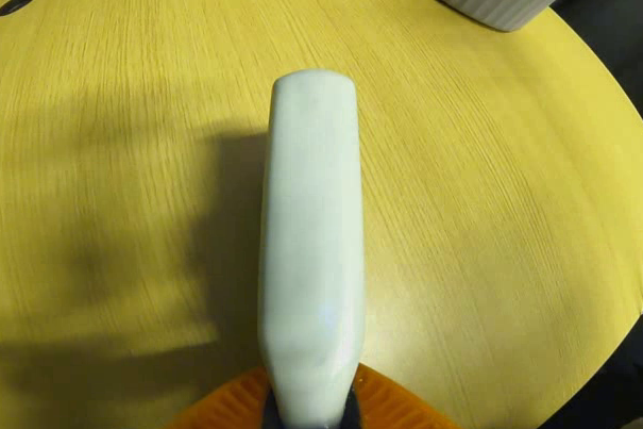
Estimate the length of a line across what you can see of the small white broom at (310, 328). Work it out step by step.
Physical size ≈ 3.4 cm
Endpoints: (259, 328), (364, 328)
Size in the image = 364 - 259 = 105 px
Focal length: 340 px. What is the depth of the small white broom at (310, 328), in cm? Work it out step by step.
Distance from the camera = focal length * physical size / size in the image = 340 * 3.4 / 105 = 11.0 cm
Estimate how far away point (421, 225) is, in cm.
22.2
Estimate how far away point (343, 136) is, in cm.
12.3
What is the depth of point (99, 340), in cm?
15.4
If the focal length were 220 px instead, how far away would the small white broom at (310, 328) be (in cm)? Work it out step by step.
Distance from the camera = focal length * physical size / size in the image = 220 * 3.4 / 105 = 7.1 cm
